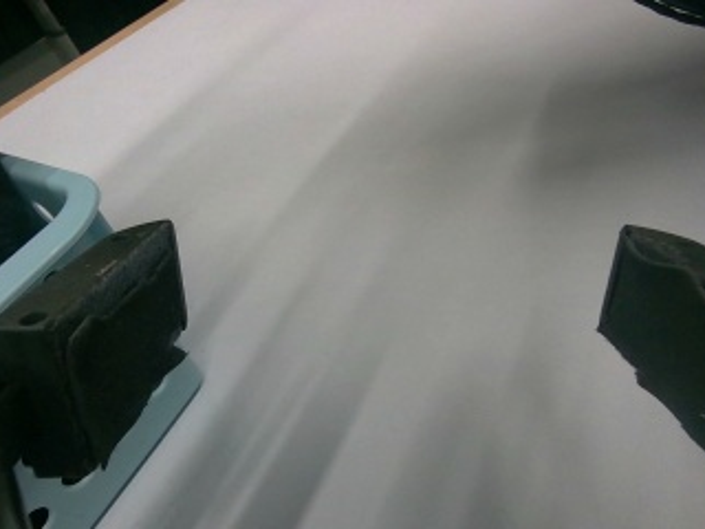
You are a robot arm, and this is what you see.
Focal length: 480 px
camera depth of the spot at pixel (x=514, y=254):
17.5 cm
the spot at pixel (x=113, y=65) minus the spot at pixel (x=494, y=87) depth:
16.8 cm
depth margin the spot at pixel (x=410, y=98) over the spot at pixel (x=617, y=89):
3.6 cm
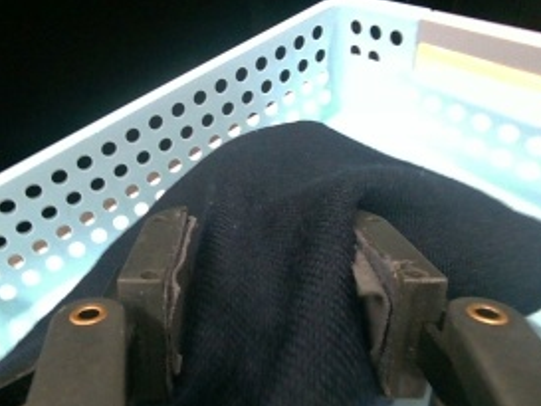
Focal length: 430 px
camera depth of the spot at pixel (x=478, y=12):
134.5 cm
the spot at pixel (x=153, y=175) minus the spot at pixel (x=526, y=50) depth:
4.9 cm
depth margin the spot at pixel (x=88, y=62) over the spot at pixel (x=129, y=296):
85.4 cm
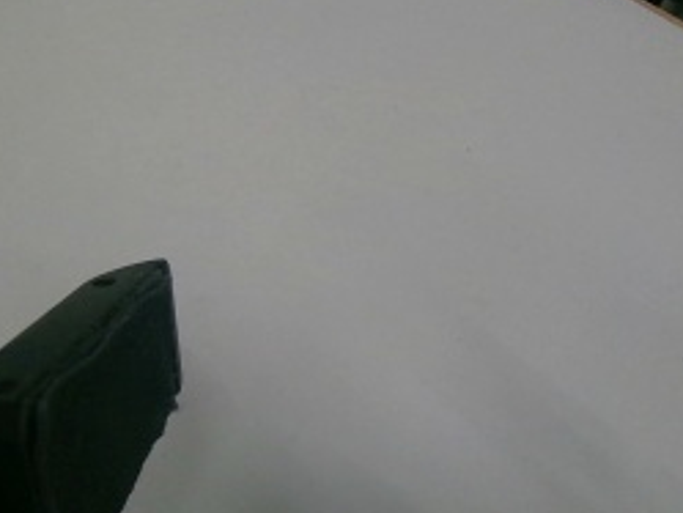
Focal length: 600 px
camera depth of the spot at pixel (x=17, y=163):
16.1 cm
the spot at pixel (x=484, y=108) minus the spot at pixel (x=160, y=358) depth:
15.3 cm
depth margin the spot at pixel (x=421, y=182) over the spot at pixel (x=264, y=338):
5.5 cm
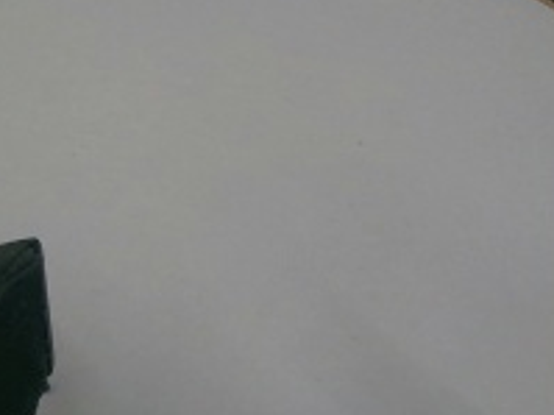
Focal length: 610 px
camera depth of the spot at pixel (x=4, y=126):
17.1 cm
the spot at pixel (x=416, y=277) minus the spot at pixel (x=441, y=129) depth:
-6.9 cm
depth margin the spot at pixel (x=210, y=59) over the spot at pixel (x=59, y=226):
7.8 cm
